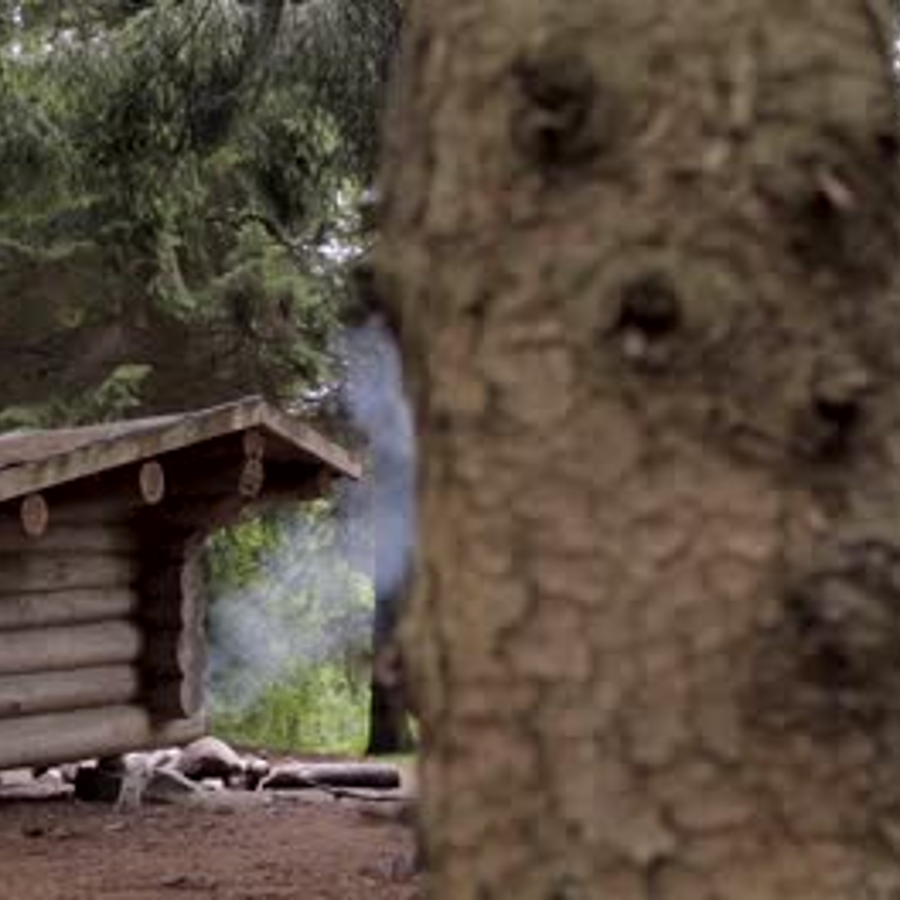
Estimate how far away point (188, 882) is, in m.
9.34
